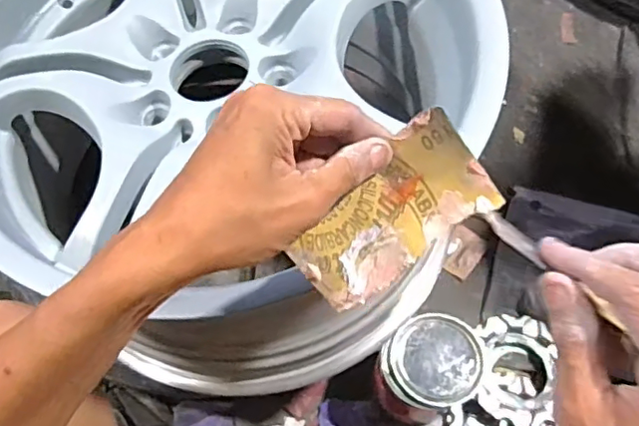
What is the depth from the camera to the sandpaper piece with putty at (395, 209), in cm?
31.9
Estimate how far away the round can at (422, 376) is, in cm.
69.7
